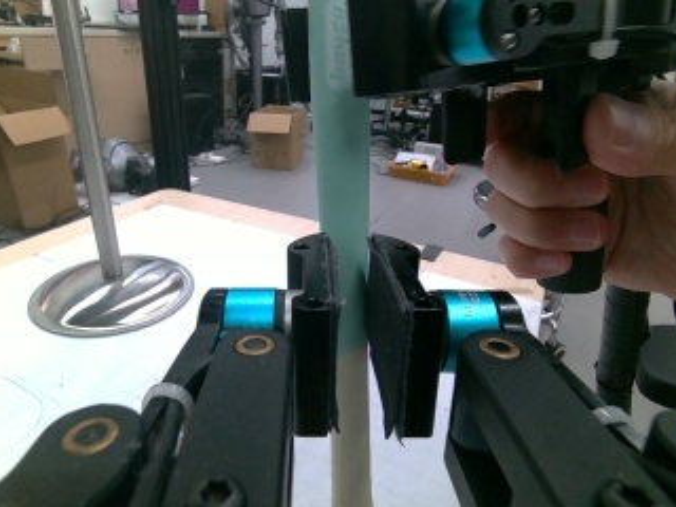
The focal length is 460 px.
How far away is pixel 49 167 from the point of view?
6.626ft

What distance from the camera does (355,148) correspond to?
0.105 metres

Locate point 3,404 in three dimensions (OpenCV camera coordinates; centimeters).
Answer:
(-23.0, 10.4, 29.6)

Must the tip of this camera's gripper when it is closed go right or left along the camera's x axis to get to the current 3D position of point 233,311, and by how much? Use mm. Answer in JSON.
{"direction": "left", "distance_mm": 20}

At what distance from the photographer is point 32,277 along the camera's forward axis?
0.444 metres

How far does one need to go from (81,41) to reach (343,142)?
33.6 cm

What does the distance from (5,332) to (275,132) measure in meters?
2.754

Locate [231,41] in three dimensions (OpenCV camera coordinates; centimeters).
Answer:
(-80.8, -160.3, 339.8)

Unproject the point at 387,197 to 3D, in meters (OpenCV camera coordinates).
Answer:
(0.282, -0.326, 2.700)

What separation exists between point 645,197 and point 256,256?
39.6 cm

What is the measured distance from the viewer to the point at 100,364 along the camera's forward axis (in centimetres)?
33.9

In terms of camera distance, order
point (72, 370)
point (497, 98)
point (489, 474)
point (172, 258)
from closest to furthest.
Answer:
point (489, 474) < point (497, 98) < point (72, 370) < point (172, 258)

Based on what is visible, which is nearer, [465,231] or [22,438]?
[22,438]

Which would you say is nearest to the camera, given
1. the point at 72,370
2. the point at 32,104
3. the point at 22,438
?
the point at 22,438

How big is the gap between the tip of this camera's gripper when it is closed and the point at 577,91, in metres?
0.089

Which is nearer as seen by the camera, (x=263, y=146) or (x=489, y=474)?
(x=489, y=474)

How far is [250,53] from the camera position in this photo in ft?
11.289

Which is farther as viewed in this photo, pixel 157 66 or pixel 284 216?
pixel 157 66

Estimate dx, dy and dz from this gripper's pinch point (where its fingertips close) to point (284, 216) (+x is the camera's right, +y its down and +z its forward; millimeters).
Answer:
(-77, -59, 521)

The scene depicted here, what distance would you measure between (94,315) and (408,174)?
2.739 m

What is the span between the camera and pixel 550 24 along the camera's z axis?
10.8 centimetres

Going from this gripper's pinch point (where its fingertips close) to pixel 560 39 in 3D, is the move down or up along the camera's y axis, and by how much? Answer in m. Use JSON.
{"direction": "up", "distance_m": 0.059}

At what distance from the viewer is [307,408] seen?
3.19 inches

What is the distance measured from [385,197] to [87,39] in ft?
6.508

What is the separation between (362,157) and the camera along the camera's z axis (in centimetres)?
10.8

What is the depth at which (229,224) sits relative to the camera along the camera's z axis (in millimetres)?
596

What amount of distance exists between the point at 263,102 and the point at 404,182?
4.750 ft
